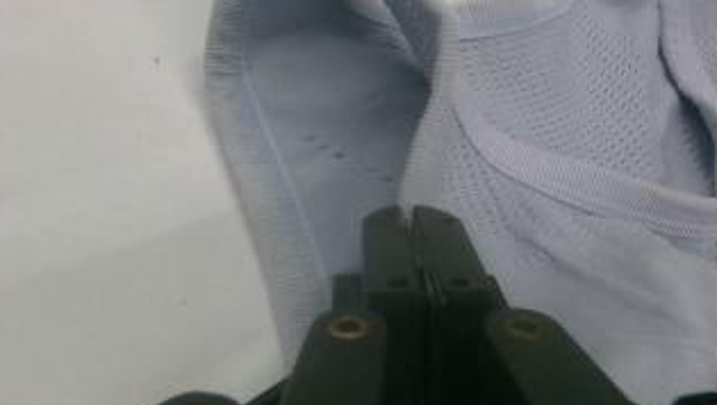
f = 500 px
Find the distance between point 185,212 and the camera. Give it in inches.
Around 4.7 inches.
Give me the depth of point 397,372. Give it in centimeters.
Close to 7.8 centimeters.
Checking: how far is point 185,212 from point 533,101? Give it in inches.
Somewhere around 4.6 inches.
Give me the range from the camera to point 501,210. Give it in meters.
Around 0.137 meters.
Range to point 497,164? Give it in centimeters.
14.3 centimeters from the camera.
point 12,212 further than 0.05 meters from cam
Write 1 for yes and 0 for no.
1
